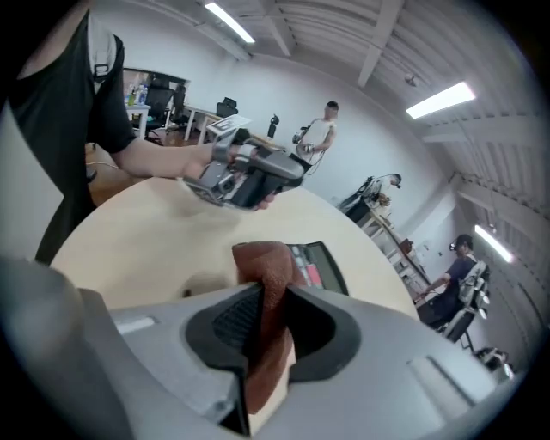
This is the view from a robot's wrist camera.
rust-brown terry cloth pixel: 263,270
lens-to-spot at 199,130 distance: 3.08 m
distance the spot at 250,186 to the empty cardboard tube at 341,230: empty cardboard tube not found
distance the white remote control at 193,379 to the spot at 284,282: not visible
